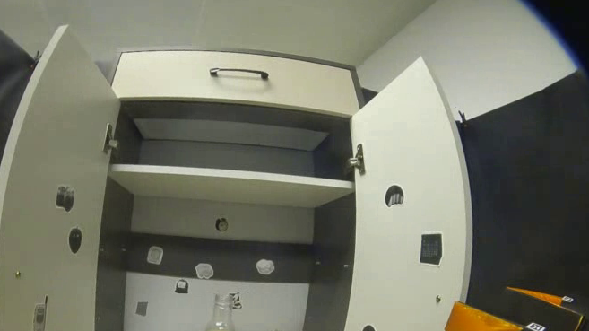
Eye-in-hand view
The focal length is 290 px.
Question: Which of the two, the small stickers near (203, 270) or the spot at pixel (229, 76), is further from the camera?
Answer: the small stickers near (203, 270)

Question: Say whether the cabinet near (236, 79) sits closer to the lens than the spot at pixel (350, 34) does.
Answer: yep

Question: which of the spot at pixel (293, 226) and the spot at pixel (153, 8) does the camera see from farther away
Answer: the spot at pixel (153, 8)

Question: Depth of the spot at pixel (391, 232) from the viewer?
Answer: 0.401 meters

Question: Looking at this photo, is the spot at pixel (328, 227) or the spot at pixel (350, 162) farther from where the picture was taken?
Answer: the spot at pixel (328, 227)

